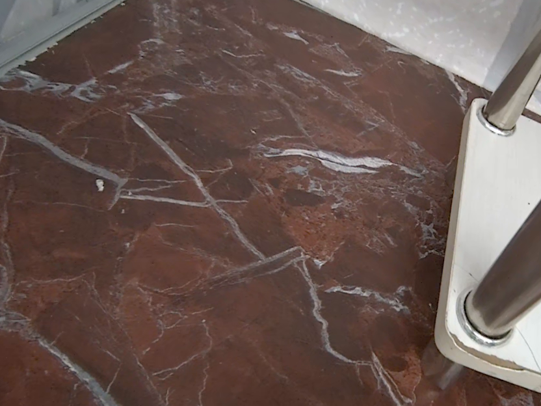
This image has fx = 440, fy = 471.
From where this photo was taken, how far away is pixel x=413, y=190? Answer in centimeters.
33.0
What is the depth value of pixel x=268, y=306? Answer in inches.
10.3
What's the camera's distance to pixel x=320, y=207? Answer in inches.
12.3
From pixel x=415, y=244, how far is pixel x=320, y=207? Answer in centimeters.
7.2
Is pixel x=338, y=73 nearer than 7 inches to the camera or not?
No.
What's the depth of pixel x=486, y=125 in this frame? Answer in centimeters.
28.3
